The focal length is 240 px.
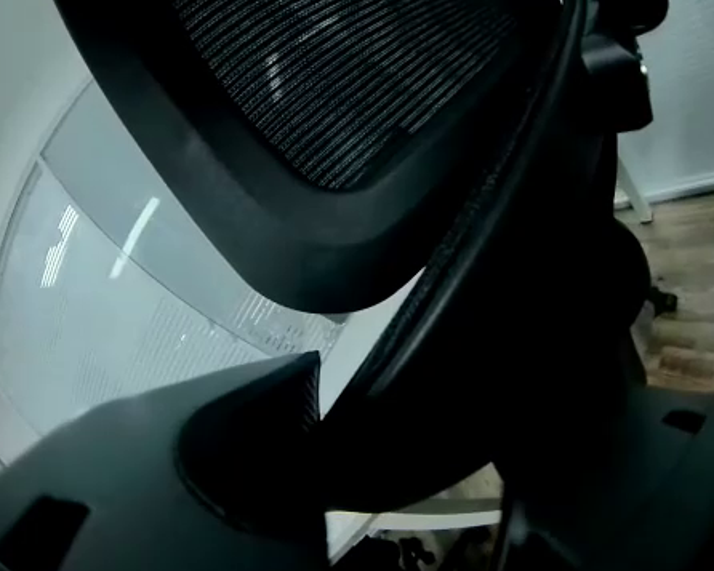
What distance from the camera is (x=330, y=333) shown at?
3.116 ft

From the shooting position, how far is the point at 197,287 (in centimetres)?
83.8

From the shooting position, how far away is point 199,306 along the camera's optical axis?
84.7 centimetres

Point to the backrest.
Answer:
(319, 35)

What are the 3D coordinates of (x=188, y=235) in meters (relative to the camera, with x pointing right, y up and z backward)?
(-0.626, 0.157, -0.810)

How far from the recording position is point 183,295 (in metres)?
0.832

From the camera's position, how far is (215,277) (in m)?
0.847

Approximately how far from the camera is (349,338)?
2.953 feet

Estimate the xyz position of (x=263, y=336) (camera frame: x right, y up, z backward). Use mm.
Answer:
(-347, -195, -904)

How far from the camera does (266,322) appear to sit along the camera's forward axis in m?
0.900

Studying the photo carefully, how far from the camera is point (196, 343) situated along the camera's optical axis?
2.817 feet
